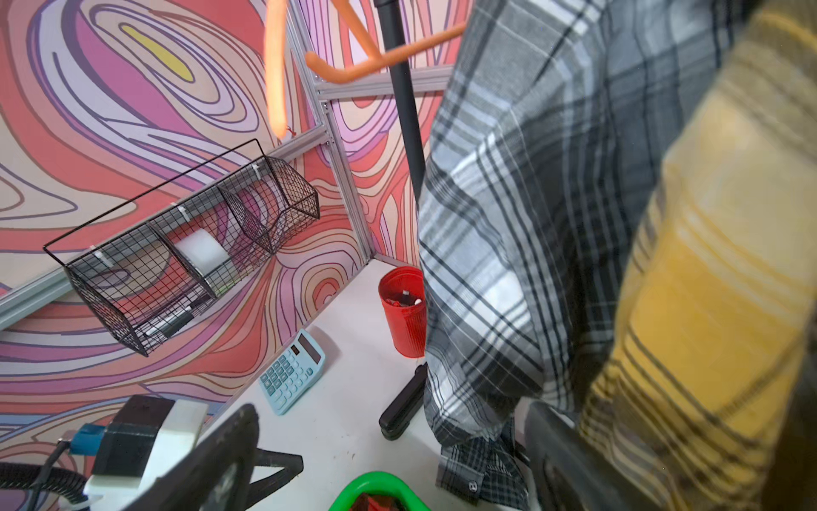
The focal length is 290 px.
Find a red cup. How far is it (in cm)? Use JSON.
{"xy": [404, 279], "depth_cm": 61.9}
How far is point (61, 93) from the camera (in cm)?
40.1
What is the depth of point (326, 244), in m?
0.82
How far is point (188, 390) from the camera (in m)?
0.62
